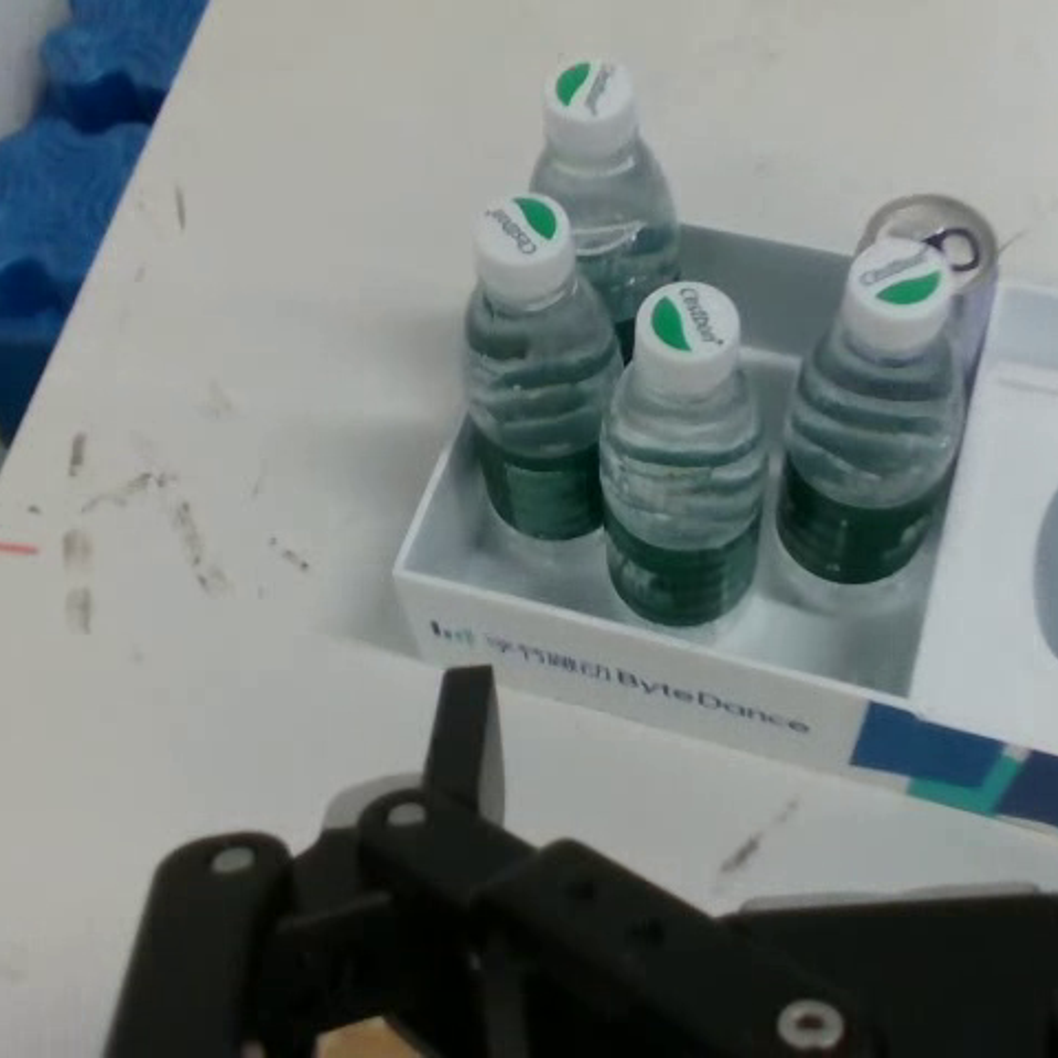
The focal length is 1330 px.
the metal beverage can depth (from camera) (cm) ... 48.6
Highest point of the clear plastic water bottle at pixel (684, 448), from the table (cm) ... 18.9
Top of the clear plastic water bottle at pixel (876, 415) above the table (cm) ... 18.9
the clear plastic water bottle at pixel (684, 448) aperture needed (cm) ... 5.6
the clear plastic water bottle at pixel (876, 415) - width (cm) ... 5.9
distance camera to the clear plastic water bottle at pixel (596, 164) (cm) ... 47.0
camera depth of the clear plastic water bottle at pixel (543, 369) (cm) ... 45.8
